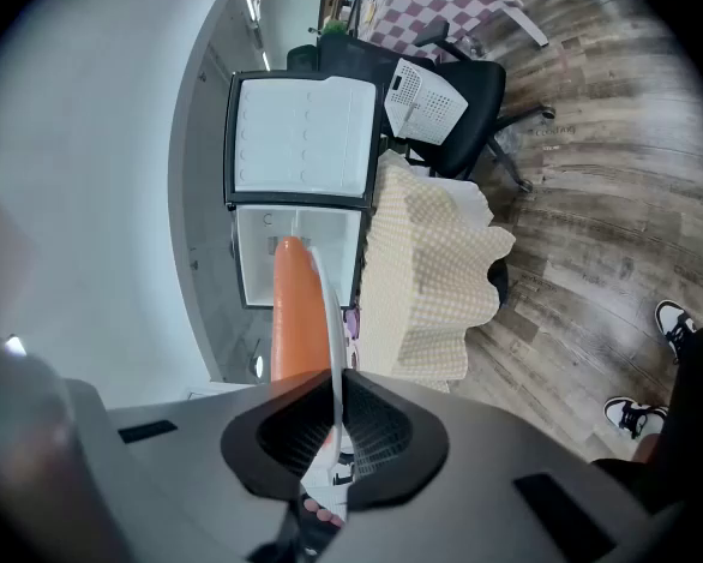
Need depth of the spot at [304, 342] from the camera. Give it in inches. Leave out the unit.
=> 4.4
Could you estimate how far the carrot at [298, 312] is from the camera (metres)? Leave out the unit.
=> 0.112
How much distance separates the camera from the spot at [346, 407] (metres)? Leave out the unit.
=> 0.098
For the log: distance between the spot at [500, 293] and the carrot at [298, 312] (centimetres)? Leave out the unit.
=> 91.7
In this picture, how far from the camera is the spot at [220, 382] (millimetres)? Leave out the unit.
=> 1569
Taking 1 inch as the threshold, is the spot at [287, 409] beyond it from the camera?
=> yes
